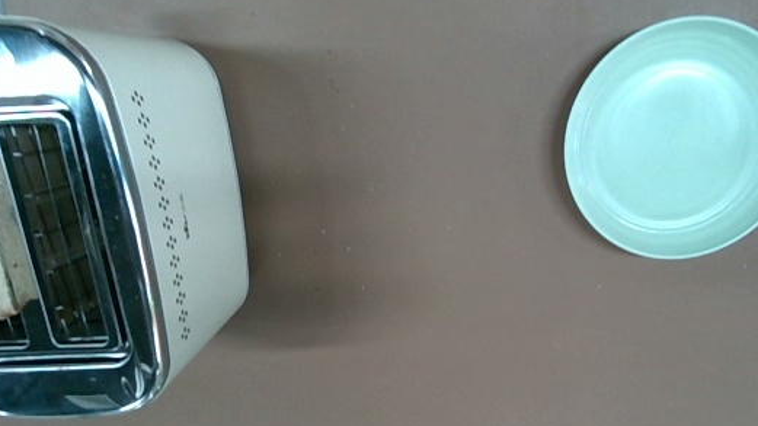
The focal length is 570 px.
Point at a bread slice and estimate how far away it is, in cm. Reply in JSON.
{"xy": [0, 275], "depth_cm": 33.5}
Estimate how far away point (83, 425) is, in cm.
58.5
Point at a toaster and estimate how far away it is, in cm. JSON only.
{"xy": [106, 228], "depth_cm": 33.0}
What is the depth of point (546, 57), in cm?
46.7
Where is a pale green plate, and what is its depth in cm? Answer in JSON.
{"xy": [685, 137], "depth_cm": 47.9}
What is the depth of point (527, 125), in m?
0.48
